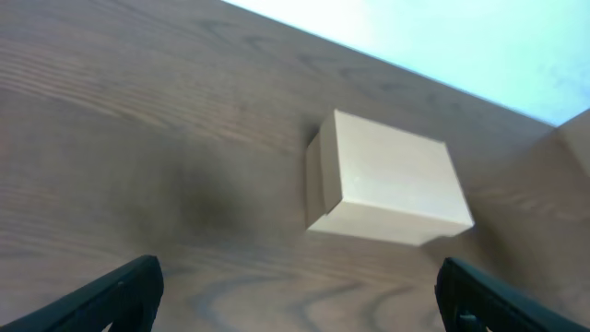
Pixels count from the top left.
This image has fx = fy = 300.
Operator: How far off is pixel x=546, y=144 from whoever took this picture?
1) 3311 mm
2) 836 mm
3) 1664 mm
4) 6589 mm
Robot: 2
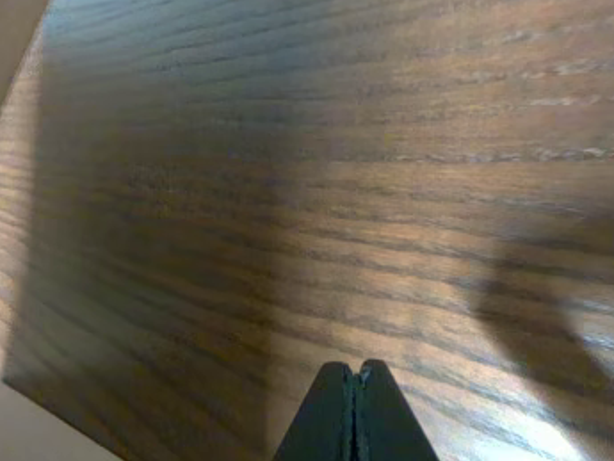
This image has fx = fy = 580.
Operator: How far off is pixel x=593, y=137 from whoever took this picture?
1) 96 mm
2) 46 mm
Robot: 1
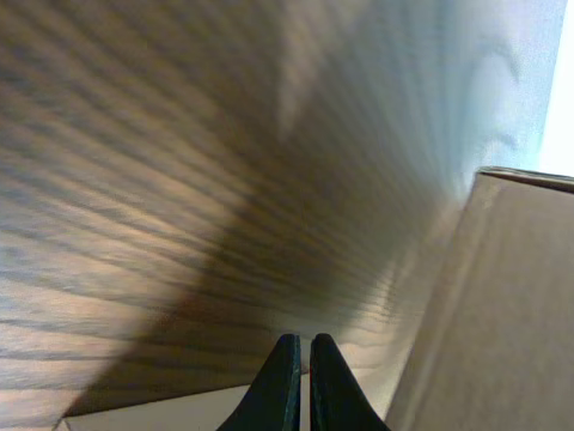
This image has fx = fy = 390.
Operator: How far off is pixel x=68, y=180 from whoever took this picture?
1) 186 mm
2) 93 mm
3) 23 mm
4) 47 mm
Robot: 2
